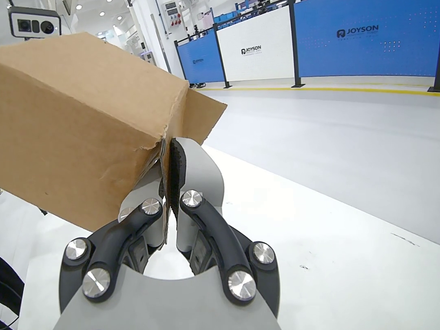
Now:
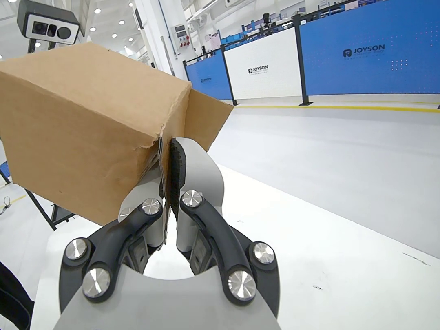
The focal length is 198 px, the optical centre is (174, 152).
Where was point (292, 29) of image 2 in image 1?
[286, 7]
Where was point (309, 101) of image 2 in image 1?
[302, 83]
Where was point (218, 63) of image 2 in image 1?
[211, 43]
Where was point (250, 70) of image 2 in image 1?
[243, 51]
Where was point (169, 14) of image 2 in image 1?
out of view
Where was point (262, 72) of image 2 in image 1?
[255, 53]
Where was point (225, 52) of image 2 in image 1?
[218, 32]
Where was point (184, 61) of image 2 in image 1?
[176, 41]
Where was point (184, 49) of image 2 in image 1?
[175, 28]
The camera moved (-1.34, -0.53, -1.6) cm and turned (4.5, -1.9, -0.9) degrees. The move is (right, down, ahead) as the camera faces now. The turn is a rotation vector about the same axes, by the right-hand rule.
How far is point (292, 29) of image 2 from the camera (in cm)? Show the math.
In image 1: (286, 7)
Lens distortion: too large to triangulate
Estimated depth ~ 254.8 cm
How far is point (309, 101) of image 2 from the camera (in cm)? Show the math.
In image 1: (302, 83)
Lens distortion: too large to triangulate
Estimated depth ~ 284.4 cm
